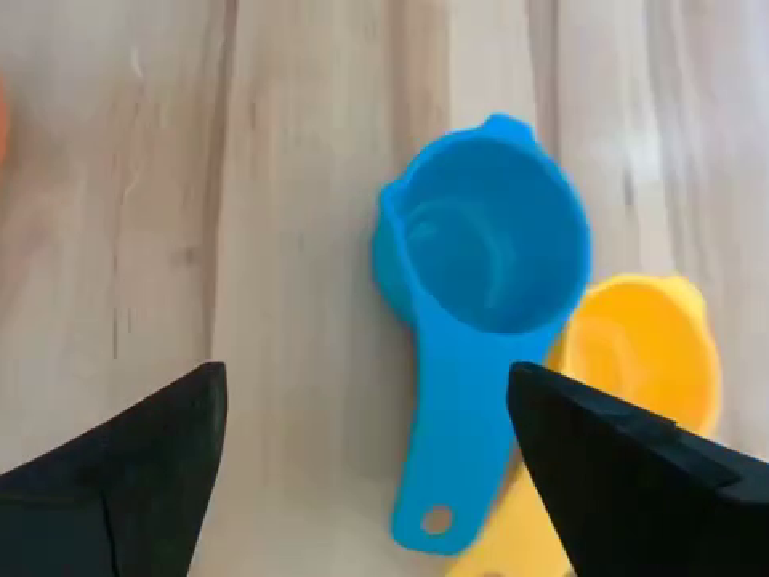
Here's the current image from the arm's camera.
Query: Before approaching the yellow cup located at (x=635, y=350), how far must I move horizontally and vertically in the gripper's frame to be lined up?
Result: 0.109 m right, 0.038 m down
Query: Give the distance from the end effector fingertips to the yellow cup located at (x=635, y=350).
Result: approx. 0.145 m
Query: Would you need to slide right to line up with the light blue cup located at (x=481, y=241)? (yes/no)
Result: yes
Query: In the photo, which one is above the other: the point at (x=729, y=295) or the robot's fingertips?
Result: the point at (x=729, y=295)
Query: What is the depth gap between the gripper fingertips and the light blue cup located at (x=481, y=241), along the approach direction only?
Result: approx. 0.099 m
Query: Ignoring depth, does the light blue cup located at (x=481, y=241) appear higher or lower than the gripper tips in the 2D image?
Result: higher
